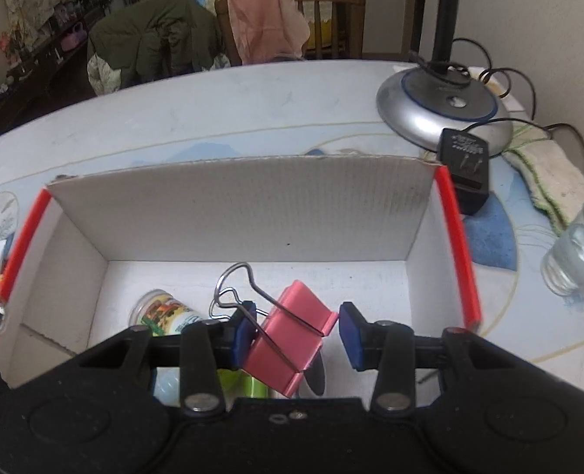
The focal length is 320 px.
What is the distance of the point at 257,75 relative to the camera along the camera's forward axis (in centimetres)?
43.9

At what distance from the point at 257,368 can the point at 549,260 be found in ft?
0.855

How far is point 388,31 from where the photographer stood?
1659mm

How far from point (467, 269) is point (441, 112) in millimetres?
251

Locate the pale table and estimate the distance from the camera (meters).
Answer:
(219,110), 0.396 meters

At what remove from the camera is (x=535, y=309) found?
0.699 ft

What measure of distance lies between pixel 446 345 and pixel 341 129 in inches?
12.27

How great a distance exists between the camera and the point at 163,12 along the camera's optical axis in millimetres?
869

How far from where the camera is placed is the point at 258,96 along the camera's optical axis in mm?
406

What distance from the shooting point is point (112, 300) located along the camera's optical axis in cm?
25.5

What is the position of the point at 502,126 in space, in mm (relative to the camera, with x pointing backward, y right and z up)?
(-304, 244, 128)

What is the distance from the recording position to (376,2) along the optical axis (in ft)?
4.882

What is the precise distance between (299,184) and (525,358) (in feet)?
0.718

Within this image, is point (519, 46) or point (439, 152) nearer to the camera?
point (439, 152)

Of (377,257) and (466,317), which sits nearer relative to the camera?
(466,317)

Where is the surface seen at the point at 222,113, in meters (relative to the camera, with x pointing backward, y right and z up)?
(-0.390, -0.089, 0.158)

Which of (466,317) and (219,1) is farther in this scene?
(219,1)

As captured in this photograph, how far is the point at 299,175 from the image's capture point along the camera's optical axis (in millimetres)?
184
